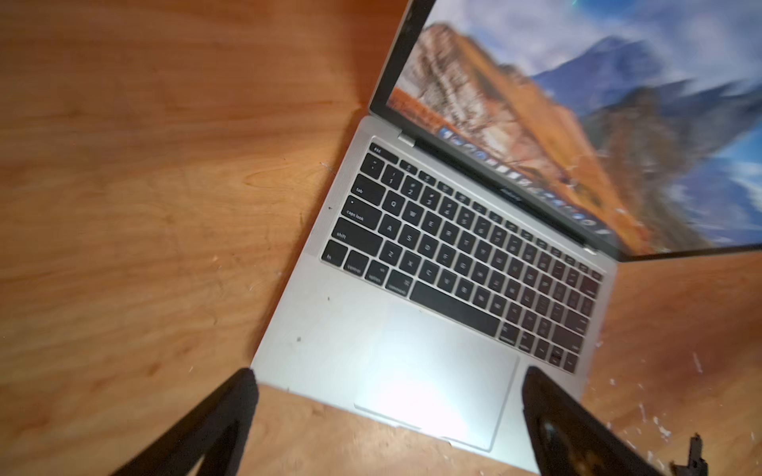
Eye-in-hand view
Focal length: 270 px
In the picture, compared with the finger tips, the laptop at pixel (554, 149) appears higher.
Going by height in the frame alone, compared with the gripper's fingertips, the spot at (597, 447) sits lower.
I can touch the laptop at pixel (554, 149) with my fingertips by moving 115 millimetres right, 52 millimetres up and 124 millimetres forward.
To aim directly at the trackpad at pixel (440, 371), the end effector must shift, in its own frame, down.
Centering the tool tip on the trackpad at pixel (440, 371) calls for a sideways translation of 49 millimetres right.
